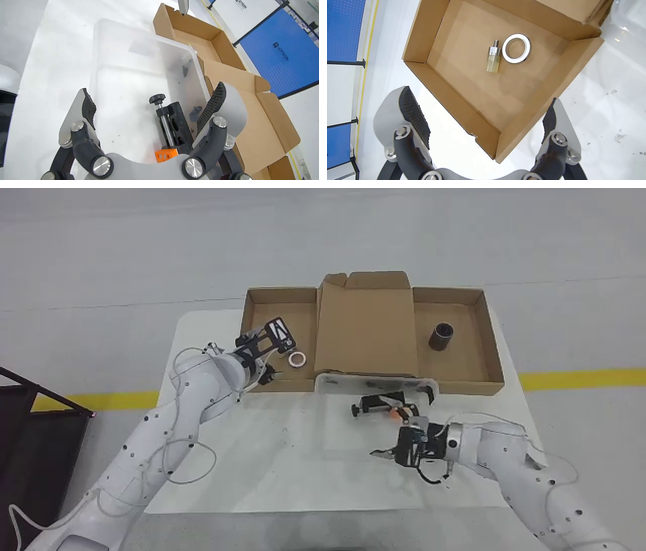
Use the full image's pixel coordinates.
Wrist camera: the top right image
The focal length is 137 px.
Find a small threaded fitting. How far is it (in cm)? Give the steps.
Location: (493, 58)
Edges: (491, 72), (496, 40)
Size in pixels = sqrt((496 - 491)^2 + (72 - 40)^2) = 32 px
Real size ≈ 6.0 cm
Depth = focal length * real size / size in pixels = 137 * 6.0 / 32 = 25.7 cm
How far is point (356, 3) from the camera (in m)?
1.575
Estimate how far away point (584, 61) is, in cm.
14.8
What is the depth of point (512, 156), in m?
0.270
